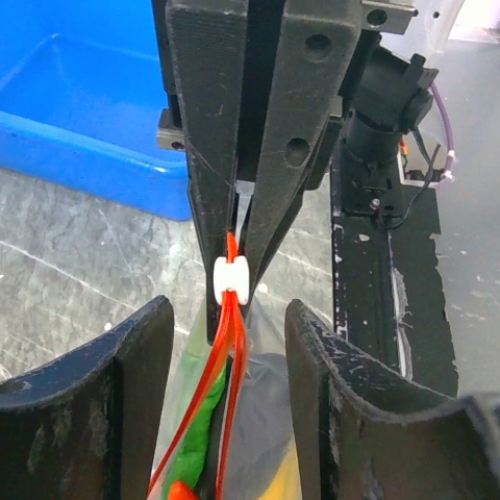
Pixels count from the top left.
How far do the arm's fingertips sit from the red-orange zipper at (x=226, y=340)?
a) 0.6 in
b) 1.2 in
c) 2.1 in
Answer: a
